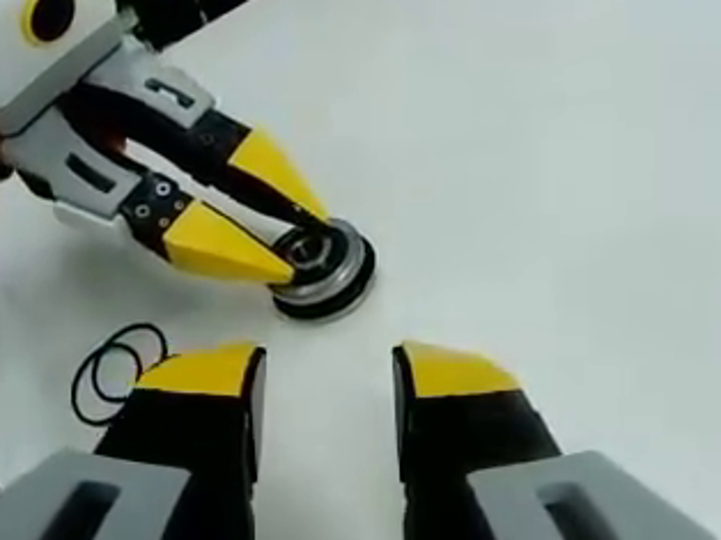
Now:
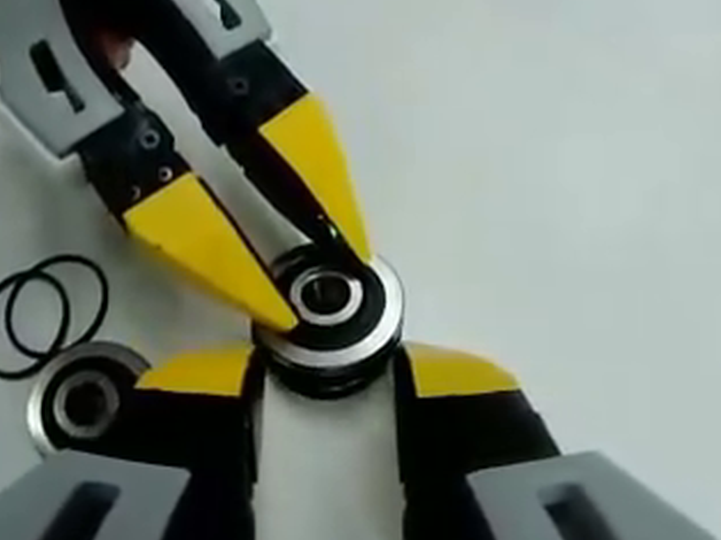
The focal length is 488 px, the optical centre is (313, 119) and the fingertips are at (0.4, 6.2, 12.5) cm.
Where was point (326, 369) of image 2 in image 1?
[318, 301]
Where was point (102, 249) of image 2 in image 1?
[153, 309]
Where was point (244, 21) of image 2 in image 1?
[196, 100]
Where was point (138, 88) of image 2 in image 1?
[144, 162]
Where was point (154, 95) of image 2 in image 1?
[155, 164]
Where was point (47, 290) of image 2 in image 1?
[120, 355]
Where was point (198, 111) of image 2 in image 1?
[186, 169]
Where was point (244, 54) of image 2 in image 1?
[203, 120]
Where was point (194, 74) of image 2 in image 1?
[175, 144]
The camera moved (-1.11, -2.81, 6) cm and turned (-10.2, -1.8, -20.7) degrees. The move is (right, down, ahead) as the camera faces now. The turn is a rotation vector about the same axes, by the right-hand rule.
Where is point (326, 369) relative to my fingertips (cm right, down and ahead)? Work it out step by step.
Match in image 1: (318, 301)
Lens distortion: too large to triangulate
Depth by eye ≈ 10.7 cm
Right of the camera ≈ 0.3 cm
Down from the camera ≈ 6.1 cm
Offset = (right, down, depth) - fingertips = (0.3, 6.1, 10.7) - (0.4, 6.2, 12.5) = (-0.1, -0.1, -1.8) cm
If I closed now, would that point be between the fingertips? yes
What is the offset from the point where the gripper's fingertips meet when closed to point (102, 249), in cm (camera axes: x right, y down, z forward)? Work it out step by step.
Match in image 1: (153, 309)
Lens distortion: large, but it has little effect on this depth
Without the rotation = (153, 309) rotated by (10.2, 1.8, 20.7) degrees = (137, 153)
Disparity in y = 153 - 249 = -96 px
Pixels from centre = 153 - 119 = 34 px
Depth = (focal length · move down - pixels from centre · move ahead) / disparity = (488 · (-2.81) - 34 · 6) / (-96) = (-1371.28 - 204) / (-96) = -1575.28 / (-96) = 16.4 cm
Right of the camera ≈ -7.8 cm
Down from the camera ≈ 4.8 cm
Offset = (right, down, depth) - fingertips = (-7.8, 4.8, 16.4) - (0.4, 6.2, 12.5) = (-8.2, -1.4, 3.9) cm
If I closed now, would that point be between the fingertips? no
